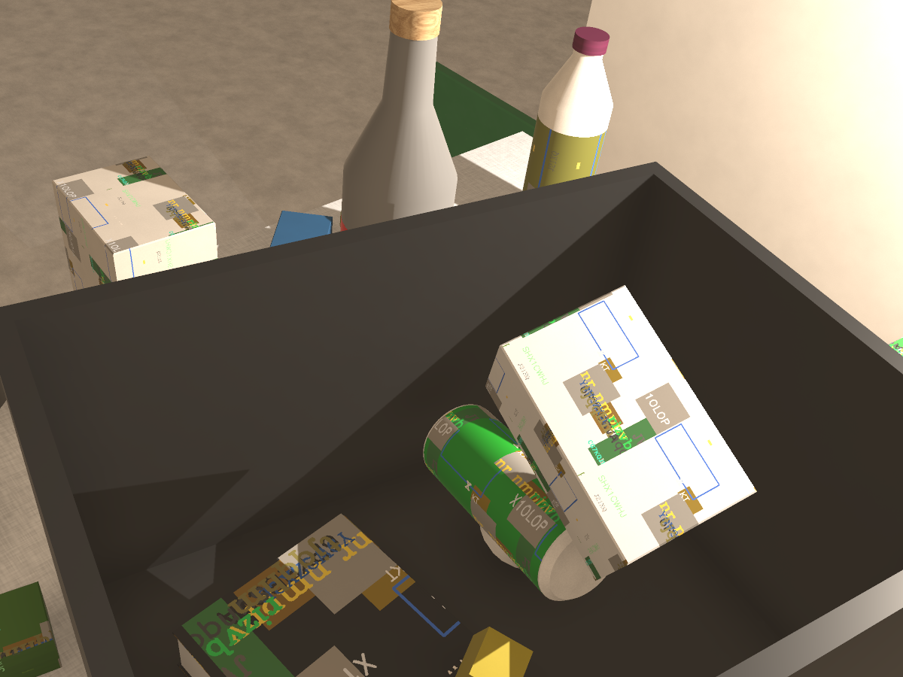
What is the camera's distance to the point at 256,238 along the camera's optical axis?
0.84 metres

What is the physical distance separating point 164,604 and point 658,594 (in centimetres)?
31.4

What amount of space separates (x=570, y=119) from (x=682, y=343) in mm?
288

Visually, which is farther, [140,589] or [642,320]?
[140,589]

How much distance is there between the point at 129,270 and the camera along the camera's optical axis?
0.56m

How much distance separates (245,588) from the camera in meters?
0.53

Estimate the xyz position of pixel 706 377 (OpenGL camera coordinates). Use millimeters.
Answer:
(162, -25, -582)

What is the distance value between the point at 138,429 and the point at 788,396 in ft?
1.20

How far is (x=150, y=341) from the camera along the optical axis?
456 millimetres

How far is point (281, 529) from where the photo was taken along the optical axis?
23.73 inches

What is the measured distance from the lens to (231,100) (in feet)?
8.66

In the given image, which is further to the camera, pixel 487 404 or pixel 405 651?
pixel 487 404

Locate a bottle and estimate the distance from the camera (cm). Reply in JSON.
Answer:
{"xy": [572, 116], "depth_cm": 79.8}

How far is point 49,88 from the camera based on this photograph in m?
2.57

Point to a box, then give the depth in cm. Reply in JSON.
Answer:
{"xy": [613, 432], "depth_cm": 42.2}

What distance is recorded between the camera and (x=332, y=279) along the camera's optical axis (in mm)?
493

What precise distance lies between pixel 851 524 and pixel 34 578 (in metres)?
0.48

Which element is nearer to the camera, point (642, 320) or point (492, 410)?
point (642, 320)

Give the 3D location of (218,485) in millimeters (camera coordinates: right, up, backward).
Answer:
(-141, -89, -553)
